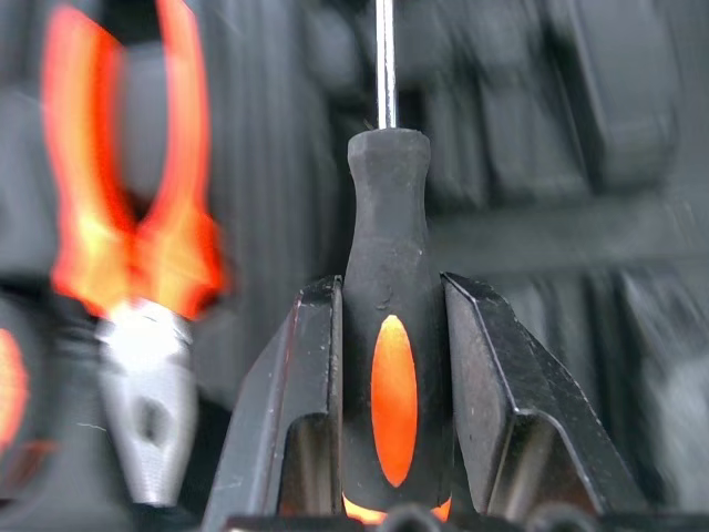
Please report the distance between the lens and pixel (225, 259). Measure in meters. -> 0.108m
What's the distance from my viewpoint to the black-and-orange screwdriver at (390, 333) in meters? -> 0.077m
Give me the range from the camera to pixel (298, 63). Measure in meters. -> 0.108m
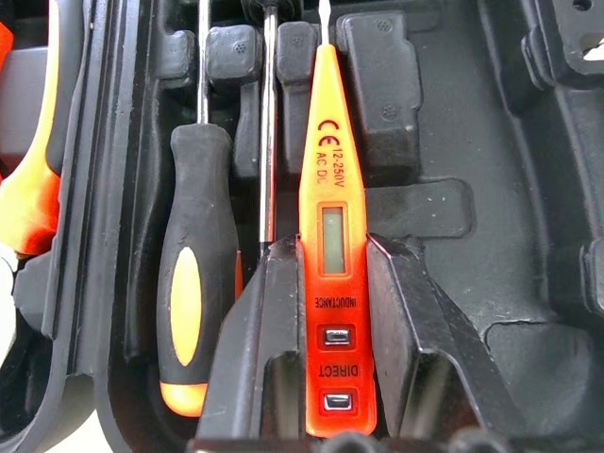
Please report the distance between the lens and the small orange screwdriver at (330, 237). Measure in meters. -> 0.094m
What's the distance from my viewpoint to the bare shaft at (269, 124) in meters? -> 0.115m
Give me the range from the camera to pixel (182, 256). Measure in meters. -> 0.102m
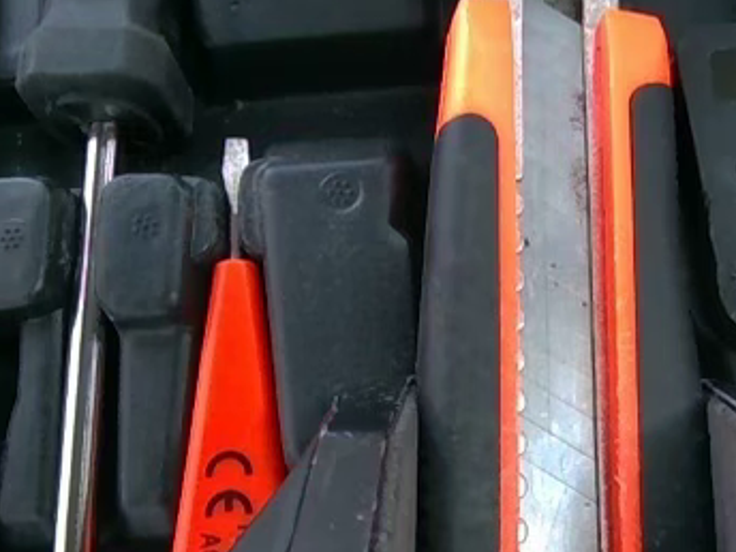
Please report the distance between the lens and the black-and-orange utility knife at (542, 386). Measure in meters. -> 0.090m
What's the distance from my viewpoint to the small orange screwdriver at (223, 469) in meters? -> 0.107m
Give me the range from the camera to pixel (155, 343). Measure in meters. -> 0.116m
